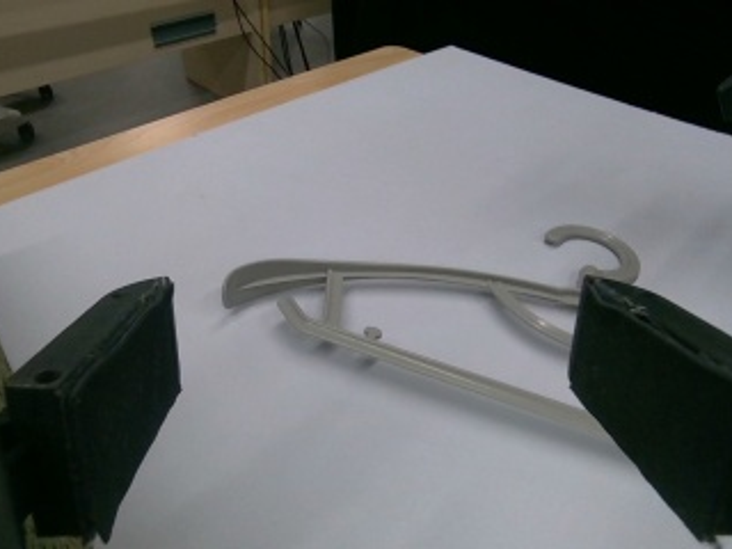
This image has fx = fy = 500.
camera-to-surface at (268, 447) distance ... 24.2 centimetres
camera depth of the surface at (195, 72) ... 195.9 centimetres
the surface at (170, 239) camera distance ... 35.4 centimetres
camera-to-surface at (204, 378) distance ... 26.9 centimetres
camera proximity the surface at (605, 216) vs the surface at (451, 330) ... the surface at (451, 330)
